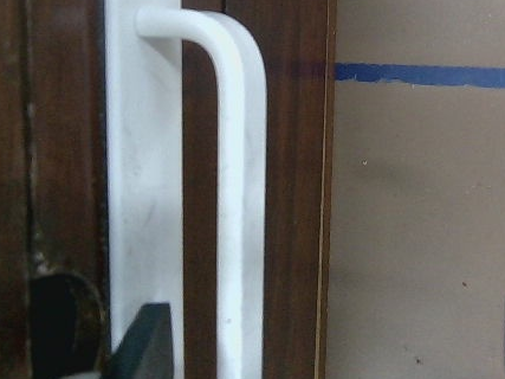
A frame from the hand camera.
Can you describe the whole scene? A curved white handle stands out in front of dark reddish-brown panels, close to the camera. To the right is a plain beige surface crossed by a blue stripe and marked with a few small specks. A dark, blurry shape pokes in at the lower left.
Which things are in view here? A white handle on a white mounting strip, dark brown wood-like panels, a beige surface with a blue stripe, and a dark object at the bottom left.
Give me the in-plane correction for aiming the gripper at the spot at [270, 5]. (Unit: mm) 22 millimeters to the left, 93 millimeters up.
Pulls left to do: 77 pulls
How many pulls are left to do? There are 77 pulls left to do.
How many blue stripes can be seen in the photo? One
